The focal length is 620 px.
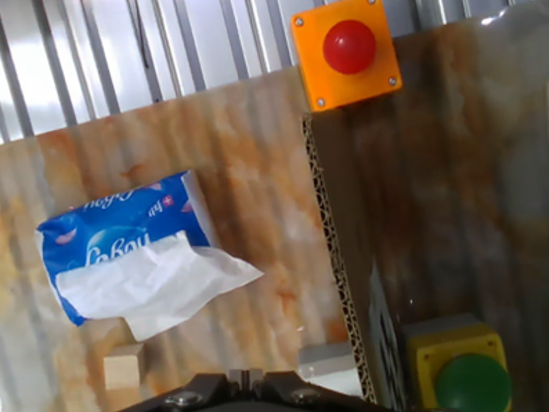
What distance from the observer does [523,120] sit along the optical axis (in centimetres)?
56.4

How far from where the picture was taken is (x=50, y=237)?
53.1 centimetres

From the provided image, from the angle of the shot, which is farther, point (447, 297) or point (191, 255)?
point (447, 297)

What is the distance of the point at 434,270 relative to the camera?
1.896 ft

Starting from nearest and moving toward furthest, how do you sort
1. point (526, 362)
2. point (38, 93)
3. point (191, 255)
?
point (191, 255), point (38, 93), point (526, 362)

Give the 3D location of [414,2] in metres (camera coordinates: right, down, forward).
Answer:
(0.122, -0.178, 0.552)

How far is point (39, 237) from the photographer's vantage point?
20.92 inches

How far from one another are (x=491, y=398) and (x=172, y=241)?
28.5 cm

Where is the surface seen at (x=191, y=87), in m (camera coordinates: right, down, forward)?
(-0.074, -0.105, 0.555)

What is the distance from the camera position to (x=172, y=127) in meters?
0.56

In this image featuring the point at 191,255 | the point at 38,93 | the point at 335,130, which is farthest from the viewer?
the point at 38,93

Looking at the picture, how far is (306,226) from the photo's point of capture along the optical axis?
0.57 m

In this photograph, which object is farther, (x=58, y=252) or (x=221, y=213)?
(x=221, y=213)

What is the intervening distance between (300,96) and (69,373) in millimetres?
334

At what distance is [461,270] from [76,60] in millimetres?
394

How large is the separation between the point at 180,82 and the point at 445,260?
290mm

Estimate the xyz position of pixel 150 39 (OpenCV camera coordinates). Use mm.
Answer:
(-110, -147, 549)

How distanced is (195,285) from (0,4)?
298mm

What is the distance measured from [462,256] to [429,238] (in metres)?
0.04

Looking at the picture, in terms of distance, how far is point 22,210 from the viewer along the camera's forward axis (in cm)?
56.2

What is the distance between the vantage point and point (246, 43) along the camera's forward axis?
552mm

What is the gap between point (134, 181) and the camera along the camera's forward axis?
0.56 meters

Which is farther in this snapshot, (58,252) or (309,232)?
(309,232)
